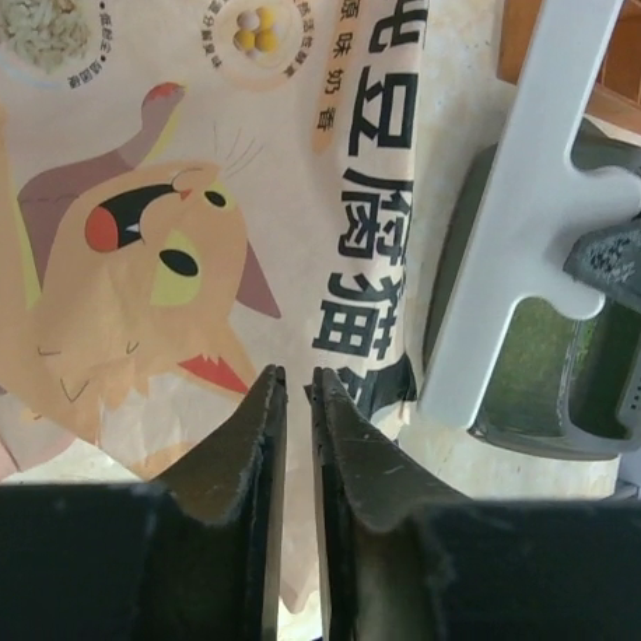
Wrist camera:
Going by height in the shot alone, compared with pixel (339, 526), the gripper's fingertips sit higher.
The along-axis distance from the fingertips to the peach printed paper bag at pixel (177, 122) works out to 9.4 centimeters.
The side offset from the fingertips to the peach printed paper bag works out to 4.1 centimeters left.
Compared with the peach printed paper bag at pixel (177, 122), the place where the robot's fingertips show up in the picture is lower.
